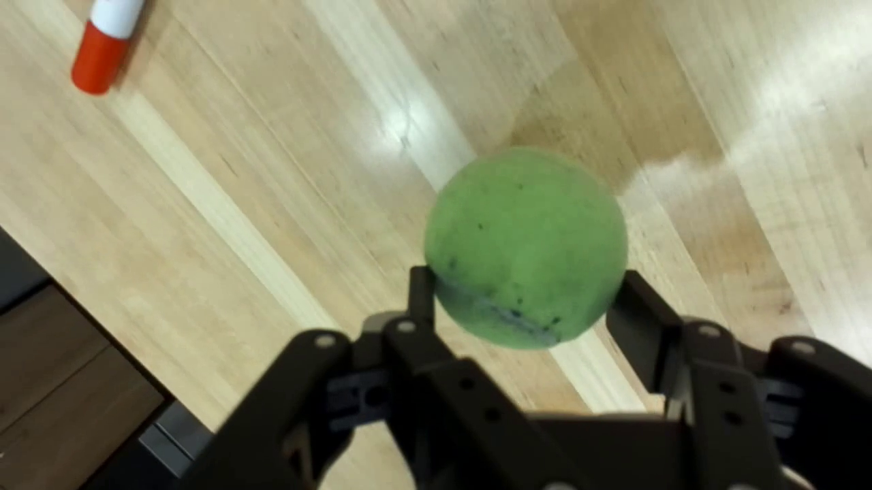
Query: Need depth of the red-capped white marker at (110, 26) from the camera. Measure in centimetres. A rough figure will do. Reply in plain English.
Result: From the viewpoint of this photo, the red-capped white marker at (110, 26) is 21 cm away.
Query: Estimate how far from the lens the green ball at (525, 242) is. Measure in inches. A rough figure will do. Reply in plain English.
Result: From the viewpoint of this photo, the green ball at (525, 242) is 5 in away.
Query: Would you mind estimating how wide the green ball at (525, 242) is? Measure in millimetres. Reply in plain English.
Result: To grasp the green ball at (525, 242), the gripper must open about 61 mm.
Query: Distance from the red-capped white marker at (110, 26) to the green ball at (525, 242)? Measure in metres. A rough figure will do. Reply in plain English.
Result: A straight line from the green ball at (525, 242) to the red-capped white marker at (110, 26) would be 0.20 m long.
